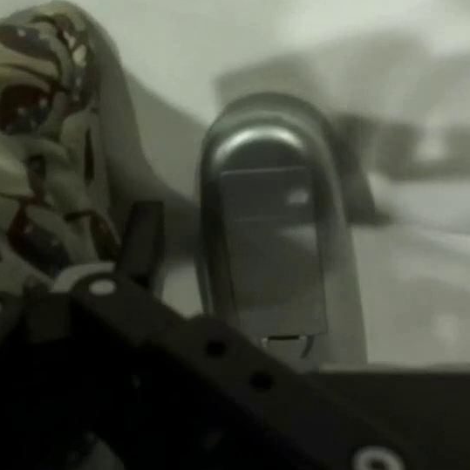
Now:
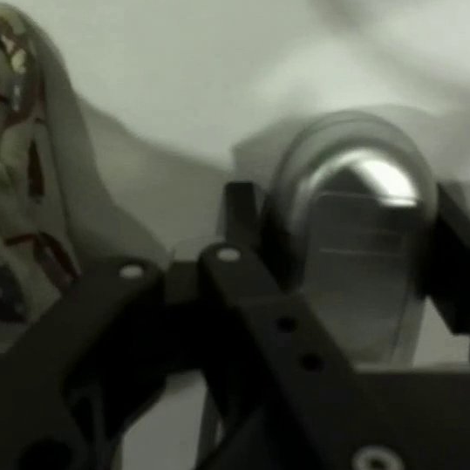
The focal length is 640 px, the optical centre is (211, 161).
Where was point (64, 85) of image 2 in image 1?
[117, 73]
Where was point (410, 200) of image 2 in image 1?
moved
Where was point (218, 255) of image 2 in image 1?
on the gripper
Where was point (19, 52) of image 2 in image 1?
[80, 48]
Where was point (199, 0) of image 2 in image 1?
[242, 2]
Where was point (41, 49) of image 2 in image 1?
[99, 44]
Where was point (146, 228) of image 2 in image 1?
[187, 199]
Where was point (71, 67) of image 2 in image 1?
[124, 59]
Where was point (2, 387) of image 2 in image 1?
on the gripper
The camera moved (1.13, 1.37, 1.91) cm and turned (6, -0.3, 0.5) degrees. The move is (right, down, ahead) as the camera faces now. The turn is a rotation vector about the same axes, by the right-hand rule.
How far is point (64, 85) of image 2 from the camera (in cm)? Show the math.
Same point in image 1: (117, 73)
Lens distortion: small
Corrected for the turn = (117, 73) rotated by (-6, 0.3, -0.5) degrees = (121, 141)
Shift in x = 121 - 64 = 57 px
Pixels from centre = 121 - 211 = -90 px
Depth = (focal length * move right - pixels from centre * move ahead) / shift = (640 * 1.13 - (-90) * 1.91) / 57 = (723.2 - (-171.9)) / 57 = 895.1 / 57 = 15.7 cm
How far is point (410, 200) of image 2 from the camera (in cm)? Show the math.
Same point in image 1: it moved, so can't triangulate
Depth ~ 13.8 cm
